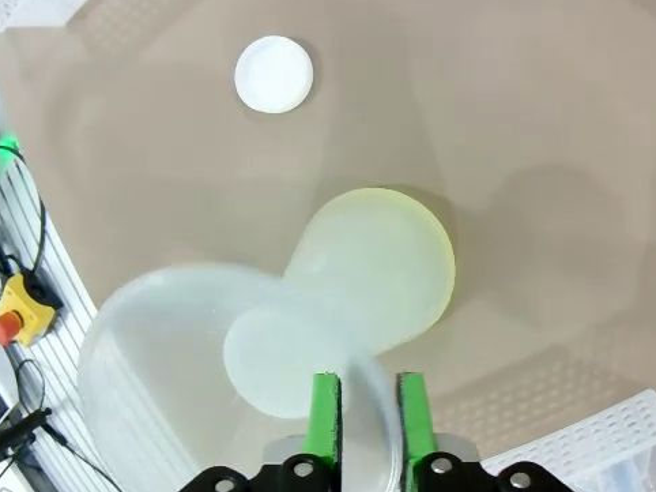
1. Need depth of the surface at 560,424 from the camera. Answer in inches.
About 12.3 inches from the camera.
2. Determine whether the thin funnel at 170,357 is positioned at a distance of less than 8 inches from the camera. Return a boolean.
True
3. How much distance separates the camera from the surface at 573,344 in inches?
I'd estimate 11.8 inches.
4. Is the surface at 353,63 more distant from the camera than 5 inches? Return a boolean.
True
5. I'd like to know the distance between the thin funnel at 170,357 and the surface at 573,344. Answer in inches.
approx 10.2 inches
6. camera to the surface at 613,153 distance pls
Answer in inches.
Approximately 10.7 inches.
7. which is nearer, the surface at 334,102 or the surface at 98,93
That's the surface at 334,102.
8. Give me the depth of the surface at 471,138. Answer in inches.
Its depth is about 11.8 inches.
